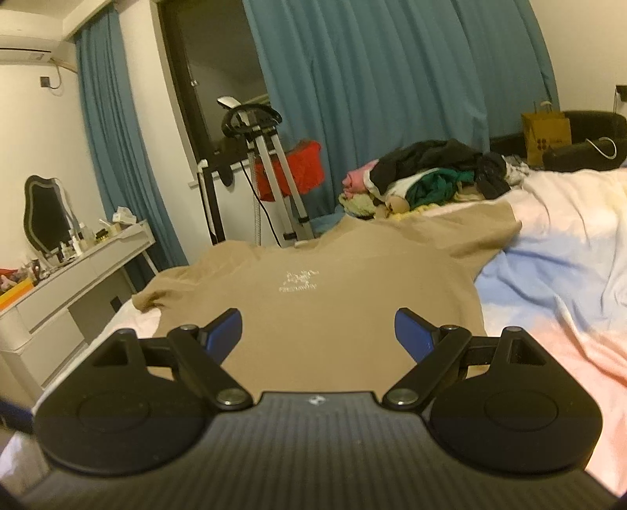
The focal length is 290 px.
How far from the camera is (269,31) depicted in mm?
1236

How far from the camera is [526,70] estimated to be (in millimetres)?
1175

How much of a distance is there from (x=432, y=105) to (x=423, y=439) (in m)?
1.628

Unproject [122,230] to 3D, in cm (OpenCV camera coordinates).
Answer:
(-121.9, -9.7, 150.7)

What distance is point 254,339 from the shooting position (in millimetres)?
349

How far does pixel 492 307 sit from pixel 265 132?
3.651 ft

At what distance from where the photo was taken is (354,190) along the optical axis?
131.1 cm

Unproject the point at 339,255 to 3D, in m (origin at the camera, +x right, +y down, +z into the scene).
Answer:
(0.034, 0.017, 0.492)

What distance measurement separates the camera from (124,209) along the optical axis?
1594 millimetres

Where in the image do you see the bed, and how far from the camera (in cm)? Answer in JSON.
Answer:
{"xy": [556, 297], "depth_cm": 24.4}

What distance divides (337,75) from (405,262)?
1.289 meters

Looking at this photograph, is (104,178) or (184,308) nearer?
(184,308)

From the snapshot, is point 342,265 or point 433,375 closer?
point 433,375

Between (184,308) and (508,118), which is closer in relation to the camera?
(184,308)

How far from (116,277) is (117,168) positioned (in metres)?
0.753

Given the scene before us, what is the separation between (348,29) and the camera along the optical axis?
4.033ft

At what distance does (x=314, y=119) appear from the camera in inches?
55.71

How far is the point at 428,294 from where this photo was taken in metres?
0.330
